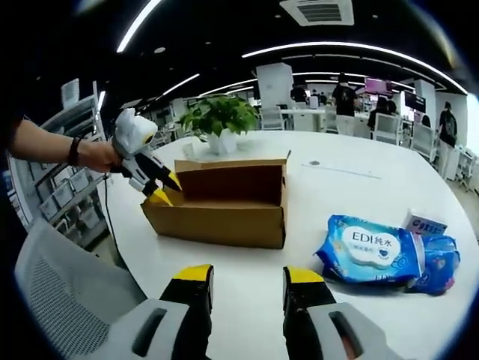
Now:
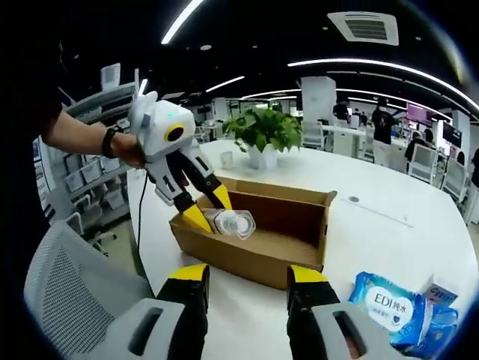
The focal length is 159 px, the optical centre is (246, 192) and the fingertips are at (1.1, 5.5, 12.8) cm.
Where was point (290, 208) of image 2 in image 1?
[249, 173]
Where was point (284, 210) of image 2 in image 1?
[244, 175]
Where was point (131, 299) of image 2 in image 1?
[119, 294]
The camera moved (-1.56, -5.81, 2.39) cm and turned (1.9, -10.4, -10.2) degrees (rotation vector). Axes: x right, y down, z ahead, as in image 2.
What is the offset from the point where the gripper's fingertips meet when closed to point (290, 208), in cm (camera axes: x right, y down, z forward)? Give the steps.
Same point in image 1: (249, 173)
Lens distortion: small
Corrected for the turn = (249, 173) rotated by (-1.9, 10.4, 10.2) degrees = (281, 181)
Parallax in y = 181 - 208 = -27 px
Pixels from centre = 181 - 192 = -11 px
Depth = (focal length * move down - pixels from centre * move ahead) / parallax = (159 * (-5.81) - (-11) * 2.39) / (-27) = (-923.79 - (-26.29)) / (-27) = -897.5 / (-27) = 33.2 cm
Right of the camera: about 9.3 cm
Down from the camera: about 3.5 cm
From the fingertips = (right, down, depth) - fingertips = (9.3, 3.5, 33.2) - (1.1, 5.5, 12.8) = (8.2, -2.0, 20.4) cm
Would the fingertips close on that exact spot? no
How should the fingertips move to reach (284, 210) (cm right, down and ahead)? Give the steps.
Same point in image 1: (244, 175)
Lens distortion: small
Corrected for the turn = (244, 175) rotated by (-1.9, 10.4, 10.2) degrees = (276, 183)
Parallax in y = 183 - 210 = -27 px
Pixels from centre = 183 - 192 = -9 px
Depth = (focal length * move down - pixels from centre * move ahead) / parallax = (159 * (-5.81) - (-9) * 2.39) / (-27) = (-923.79 - (-21.51)) / (-27) = -902.28 / (-27) = 33.4 cm
Right of the camera: about 8.2 cm
Down from the camera: about 3.8 cm
From the fingertips = (right, down, depth) - fingertips = (8.2, 3.8, 33.4) - (1.1, 5.5, 12.8) = (7.1, -1.7, 20.6) cm
Would the fingertips close on that exact spot? no
